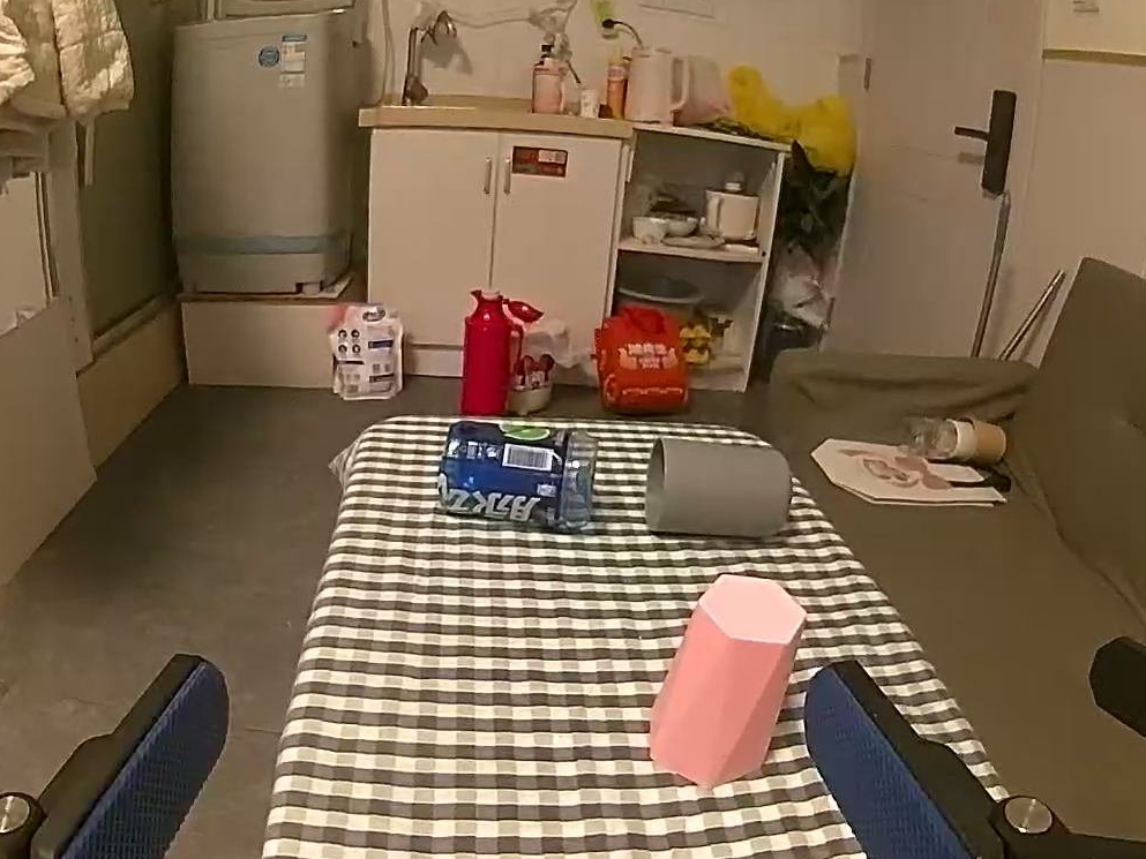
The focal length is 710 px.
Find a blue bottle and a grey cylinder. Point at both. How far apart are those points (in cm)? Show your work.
Blue bottle: pixel (518, 476), depth ≈ 50.0 cm
Grey cylinder: pixel (717, 488), depth ≈ 49.8 cm
Gap in the image plane ≈ 14.3 cm
Depth gap = 50.0 − 49.8 = 0.2 cm
Total distance = √(gap in the image plane² + depth gap²) = √(14.3² + 0.2²) = 14.3 cm
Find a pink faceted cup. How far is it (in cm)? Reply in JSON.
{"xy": [726, 680], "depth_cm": 30.3}
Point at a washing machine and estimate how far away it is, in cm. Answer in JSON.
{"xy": [264, 159], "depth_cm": 170.2}
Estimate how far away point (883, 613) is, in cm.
45.0
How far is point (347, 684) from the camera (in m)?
0.375
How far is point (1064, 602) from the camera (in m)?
0.785
